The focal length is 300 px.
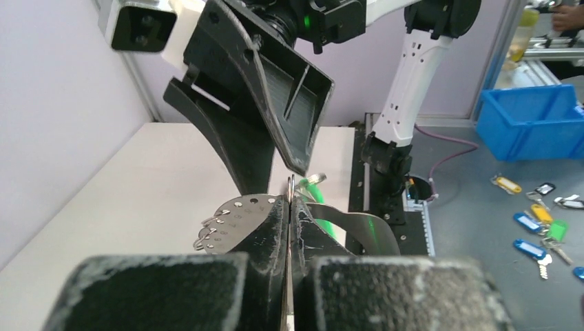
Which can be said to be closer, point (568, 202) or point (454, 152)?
point (568, 202)

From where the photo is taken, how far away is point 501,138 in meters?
0.671

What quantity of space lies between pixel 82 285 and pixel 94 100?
3.183 feet

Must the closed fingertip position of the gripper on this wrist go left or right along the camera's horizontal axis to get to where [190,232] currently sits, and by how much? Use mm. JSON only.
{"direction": "left", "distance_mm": 222}

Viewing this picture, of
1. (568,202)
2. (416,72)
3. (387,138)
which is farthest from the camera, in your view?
(568,202)

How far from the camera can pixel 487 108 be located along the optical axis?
2.330 ft

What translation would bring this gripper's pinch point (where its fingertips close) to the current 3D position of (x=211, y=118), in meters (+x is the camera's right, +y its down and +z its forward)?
(-0.061, -0.054, 0.075)

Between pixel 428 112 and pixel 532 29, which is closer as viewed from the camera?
pixel 428 112

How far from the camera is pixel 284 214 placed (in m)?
0.117

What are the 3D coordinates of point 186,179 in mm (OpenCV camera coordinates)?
(-279, 34, 770)

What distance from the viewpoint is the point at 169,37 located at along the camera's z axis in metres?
0.224

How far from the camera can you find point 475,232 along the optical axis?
562 millimetres

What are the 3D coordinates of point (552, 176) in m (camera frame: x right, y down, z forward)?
(0.569, 0.021, 0.643)

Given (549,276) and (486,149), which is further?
(486,149)

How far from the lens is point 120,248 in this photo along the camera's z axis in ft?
2.058

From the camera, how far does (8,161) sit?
62.6 cm

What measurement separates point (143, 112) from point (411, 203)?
2.945 ft

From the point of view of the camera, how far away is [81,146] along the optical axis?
790 mm

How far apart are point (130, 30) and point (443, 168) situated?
27.17 inches

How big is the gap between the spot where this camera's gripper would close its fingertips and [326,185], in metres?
0.563

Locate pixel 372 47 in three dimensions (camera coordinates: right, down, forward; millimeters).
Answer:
(205, -308, 761)

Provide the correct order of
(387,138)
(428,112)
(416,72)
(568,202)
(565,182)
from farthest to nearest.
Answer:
(428,112), (565,182), (568,202), (387,138), (416,72)

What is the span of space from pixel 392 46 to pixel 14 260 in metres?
1.000

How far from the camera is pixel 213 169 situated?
0.790 meters

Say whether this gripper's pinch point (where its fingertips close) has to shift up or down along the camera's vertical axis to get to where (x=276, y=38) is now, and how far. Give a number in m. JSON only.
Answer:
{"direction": "up", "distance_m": 0.103}

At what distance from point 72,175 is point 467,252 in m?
0.935

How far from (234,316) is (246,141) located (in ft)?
0.680
